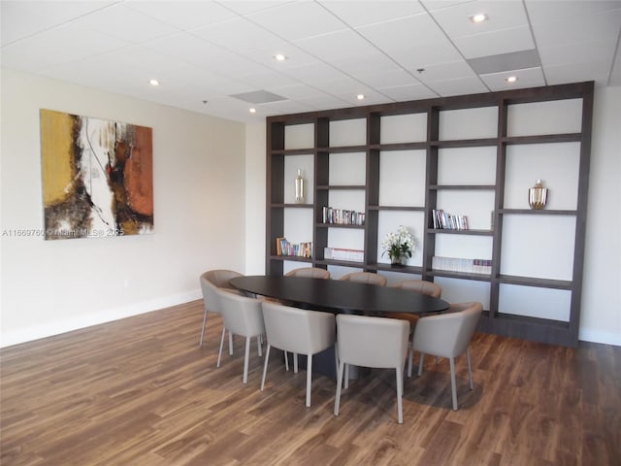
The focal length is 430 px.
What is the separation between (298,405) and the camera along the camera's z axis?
329cm

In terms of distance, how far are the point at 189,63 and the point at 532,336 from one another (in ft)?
15.5

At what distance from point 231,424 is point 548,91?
4649 millimetres

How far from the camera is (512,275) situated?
5285 mm

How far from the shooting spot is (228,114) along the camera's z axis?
6.49 meters

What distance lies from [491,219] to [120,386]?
4516mm

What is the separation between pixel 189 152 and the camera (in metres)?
6.38

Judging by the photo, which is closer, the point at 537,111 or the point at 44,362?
the point at 44,362

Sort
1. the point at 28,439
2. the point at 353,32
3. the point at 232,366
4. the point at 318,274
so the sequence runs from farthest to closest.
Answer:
1. the point at 318,274
2. the point at 232,366
3. the point at 353,32
4. the point at 28,439

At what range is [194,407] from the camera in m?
3.23

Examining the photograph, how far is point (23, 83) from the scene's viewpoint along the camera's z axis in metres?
4.43

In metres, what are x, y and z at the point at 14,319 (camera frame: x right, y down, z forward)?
(-3.11, 0.91, 4.48)

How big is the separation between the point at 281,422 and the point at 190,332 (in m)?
2.32

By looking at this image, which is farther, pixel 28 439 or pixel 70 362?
pixel 70 362

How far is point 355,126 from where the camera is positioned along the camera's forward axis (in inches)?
250

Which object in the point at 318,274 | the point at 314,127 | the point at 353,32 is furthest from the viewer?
the point at 314,127

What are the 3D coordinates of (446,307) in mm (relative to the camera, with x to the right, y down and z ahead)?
(1119, 609, 3500)

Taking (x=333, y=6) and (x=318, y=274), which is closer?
(x=333, y=6)

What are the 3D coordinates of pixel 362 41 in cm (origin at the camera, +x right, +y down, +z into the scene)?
(42, -156, 347)

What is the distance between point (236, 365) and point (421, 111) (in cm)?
399

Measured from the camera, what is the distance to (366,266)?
5.93 meters

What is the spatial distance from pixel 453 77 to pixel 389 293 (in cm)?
237

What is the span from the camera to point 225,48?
363cm
